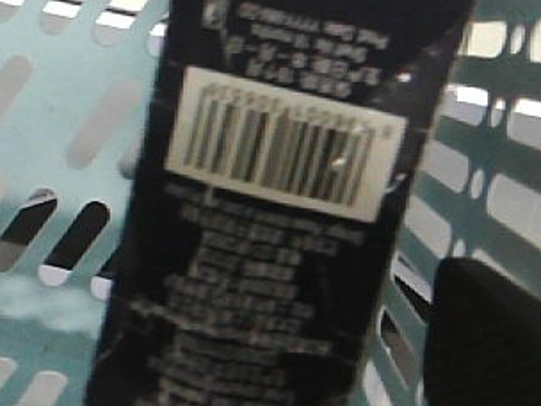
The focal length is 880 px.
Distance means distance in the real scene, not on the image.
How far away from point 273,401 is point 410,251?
0.416ft

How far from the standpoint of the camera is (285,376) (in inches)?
4.80

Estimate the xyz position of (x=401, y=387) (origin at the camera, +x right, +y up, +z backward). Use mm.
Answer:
(32, -45, -232)

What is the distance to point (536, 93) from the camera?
0.18 metres

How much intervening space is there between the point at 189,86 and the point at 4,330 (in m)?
0.19

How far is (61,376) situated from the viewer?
270 mm

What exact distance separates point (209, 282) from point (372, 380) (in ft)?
0.45

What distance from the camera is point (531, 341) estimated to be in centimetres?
10.2

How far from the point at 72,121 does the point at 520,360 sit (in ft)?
0.66

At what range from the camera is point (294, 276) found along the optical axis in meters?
0.12

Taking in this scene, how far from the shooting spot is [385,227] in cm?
11.8

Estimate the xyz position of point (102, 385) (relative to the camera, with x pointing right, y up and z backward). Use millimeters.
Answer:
(-24, -26, -125)

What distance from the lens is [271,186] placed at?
0.12 metres

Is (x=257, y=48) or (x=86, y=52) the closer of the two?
(x=257, y=48)

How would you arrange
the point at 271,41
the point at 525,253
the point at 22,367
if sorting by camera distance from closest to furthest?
the point at 271,41 → the point at 525,253 → the point at 22,367

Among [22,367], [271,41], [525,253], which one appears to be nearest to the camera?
[271,41]

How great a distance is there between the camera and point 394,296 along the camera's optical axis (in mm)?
250

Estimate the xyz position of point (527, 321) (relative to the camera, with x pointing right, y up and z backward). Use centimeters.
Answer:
(2.9, -1.3, -10.7)

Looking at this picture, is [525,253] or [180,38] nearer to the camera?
[180,38]

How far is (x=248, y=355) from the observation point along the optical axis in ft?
0.40

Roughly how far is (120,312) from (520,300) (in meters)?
0.05

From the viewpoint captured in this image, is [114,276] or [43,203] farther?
[43,203]
